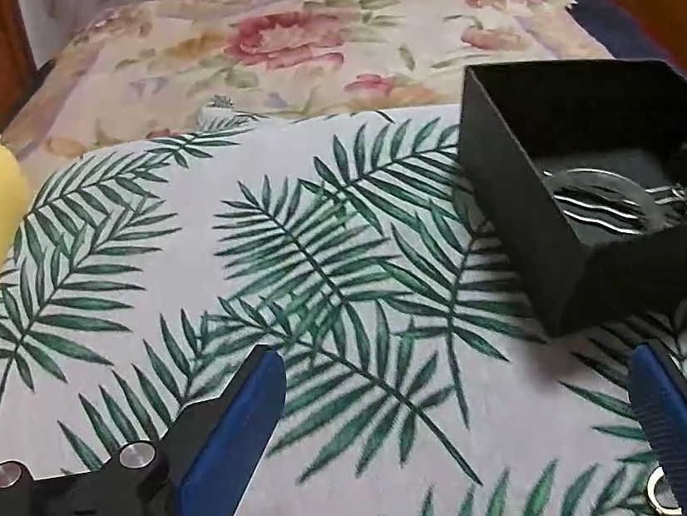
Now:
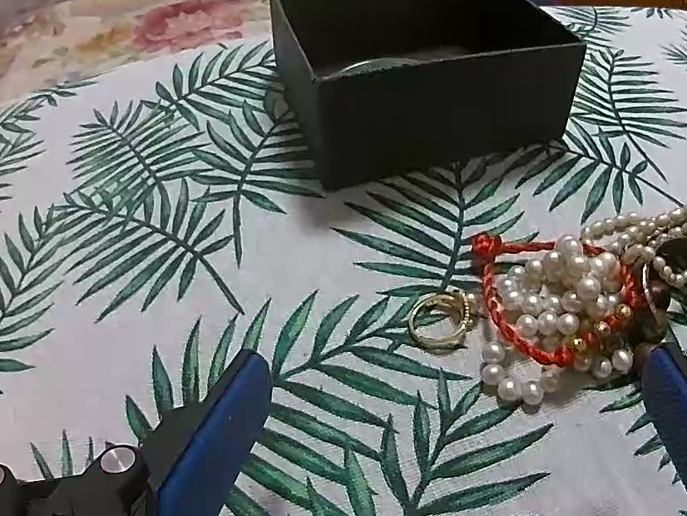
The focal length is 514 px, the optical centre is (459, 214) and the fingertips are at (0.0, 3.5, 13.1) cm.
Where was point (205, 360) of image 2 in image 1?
out of view
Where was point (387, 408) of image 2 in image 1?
out of view
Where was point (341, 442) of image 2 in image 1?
out of view
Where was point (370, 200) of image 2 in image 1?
[595, 350]
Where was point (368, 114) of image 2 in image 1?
[619, 272]
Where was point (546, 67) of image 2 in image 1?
out of view
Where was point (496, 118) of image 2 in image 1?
out of view
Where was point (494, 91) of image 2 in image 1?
out of view
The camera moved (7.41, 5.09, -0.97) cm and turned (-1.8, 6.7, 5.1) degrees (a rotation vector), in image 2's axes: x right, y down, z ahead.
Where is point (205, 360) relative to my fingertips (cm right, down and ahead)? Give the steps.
Same point in image 1: out of view, so can't triangulate
Estimated depth ≈ 15.4 cm
Right of the camera ≈ -8.6 cm
Down from the camera ≈ 5.0 cm
Offset = (right, down, depth) - fingertips = (-8.6, 5.0, 15.4) - (0.0, 3.5, 13.1) = (-8.6, 1.5, 2.3) cm
Between the fingers? no
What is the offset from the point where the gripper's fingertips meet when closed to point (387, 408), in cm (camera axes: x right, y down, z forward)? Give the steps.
Same point in image 1: out of view, so can't triangulate
Estimated depth ≈ 15.1 cm
Right of the camera ≈ -2.3 cm
Down from the camera ≈ 6.0 cm
Offset = (right, down, depth) - fingertips = (-2.3, 6.0, 15.1) - (0.0, 3.5, 13.1) = (-2.3, 2.5, 2.0) cm
Between the fingers? no
